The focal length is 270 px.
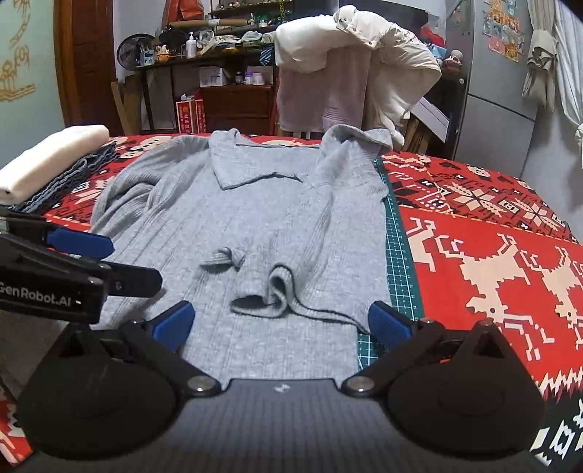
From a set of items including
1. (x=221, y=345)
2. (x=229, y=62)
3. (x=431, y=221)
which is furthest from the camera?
(x=229, y=62)

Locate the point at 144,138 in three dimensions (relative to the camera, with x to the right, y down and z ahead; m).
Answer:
(-0.294, -0.218, 0.502)

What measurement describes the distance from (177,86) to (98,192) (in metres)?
2.16

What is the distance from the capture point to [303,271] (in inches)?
6.12

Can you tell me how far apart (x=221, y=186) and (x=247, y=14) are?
189.1cm

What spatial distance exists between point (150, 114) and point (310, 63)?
1.74 meters

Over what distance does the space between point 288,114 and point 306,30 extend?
327 millimetres

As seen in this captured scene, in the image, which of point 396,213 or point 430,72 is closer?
point 396,213

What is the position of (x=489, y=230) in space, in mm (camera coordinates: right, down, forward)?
(236, -10, 239)

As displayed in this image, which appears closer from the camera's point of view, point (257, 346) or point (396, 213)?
point (257, 346)

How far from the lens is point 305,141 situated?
17.82 inches

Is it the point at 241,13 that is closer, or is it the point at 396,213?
the point at 396,213

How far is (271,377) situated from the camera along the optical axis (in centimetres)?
12.5

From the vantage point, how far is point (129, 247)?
8.03 inches

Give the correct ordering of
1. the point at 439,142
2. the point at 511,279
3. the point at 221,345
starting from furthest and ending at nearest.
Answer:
the point at 439,142
the point at 511,279
the point at 221,345

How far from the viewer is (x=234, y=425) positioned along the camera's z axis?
4.2 centimetres

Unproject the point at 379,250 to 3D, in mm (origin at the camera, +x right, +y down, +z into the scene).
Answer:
(78, 9, 206)

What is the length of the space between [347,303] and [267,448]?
0.13 meters

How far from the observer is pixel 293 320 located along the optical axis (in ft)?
0.51

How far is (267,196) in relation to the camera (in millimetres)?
275

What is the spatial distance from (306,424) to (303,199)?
19.1 centimetres

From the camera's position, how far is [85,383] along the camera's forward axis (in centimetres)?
4.3

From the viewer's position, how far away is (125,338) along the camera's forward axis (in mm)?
72
